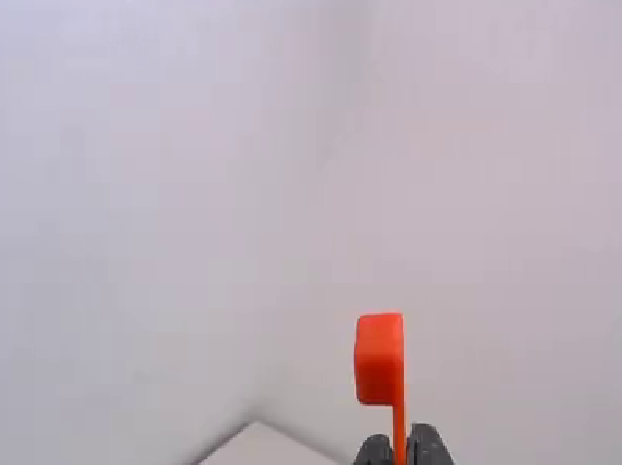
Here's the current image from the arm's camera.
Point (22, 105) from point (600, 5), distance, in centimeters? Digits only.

69

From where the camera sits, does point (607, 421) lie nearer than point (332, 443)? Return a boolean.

true

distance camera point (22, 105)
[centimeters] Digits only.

47

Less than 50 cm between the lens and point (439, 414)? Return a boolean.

false

